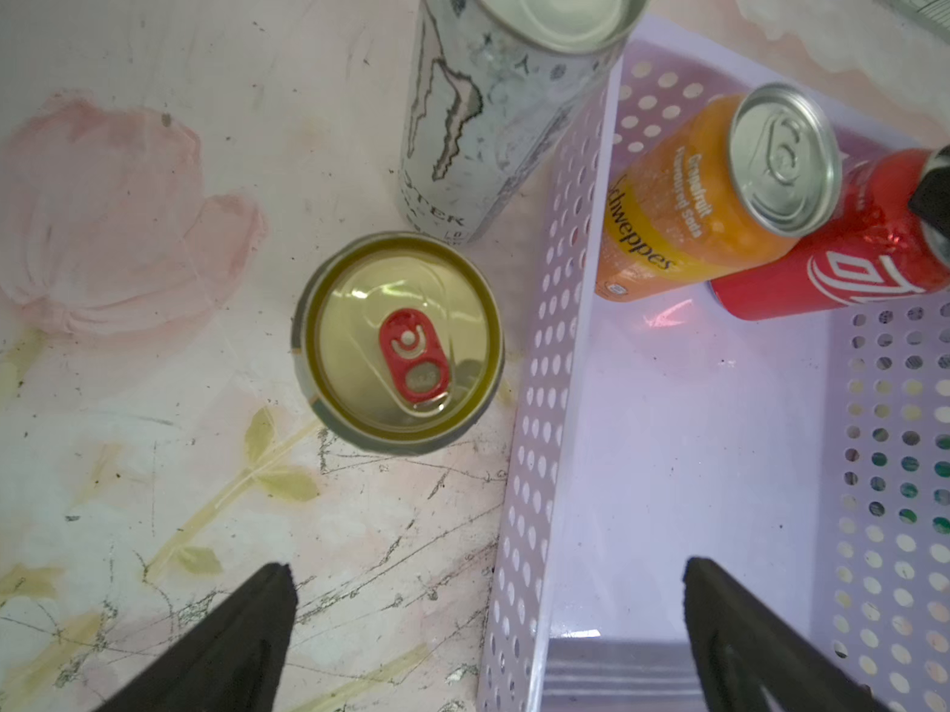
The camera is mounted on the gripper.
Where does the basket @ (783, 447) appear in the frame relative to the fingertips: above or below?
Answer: Above.
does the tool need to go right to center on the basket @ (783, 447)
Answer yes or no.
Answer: Yes.
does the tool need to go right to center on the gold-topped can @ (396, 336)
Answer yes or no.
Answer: No.
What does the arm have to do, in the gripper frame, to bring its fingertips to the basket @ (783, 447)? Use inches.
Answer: 8.3 right, 3.8 down and 6.6 forward
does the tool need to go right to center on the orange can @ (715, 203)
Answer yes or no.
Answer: Yes.
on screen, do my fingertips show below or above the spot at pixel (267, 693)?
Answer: Above.
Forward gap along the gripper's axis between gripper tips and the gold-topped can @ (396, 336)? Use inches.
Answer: 1.6
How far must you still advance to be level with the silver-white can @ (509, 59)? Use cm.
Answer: 5.6
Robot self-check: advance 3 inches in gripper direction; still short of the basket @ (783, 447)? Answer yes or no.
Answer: Yes.
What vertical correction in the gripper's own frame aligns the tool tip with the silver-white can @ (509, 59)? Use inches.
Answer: 4.1 up
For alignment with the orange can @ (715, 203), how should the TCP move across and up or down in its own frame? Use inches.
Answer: 3.3 right and 2.6 up
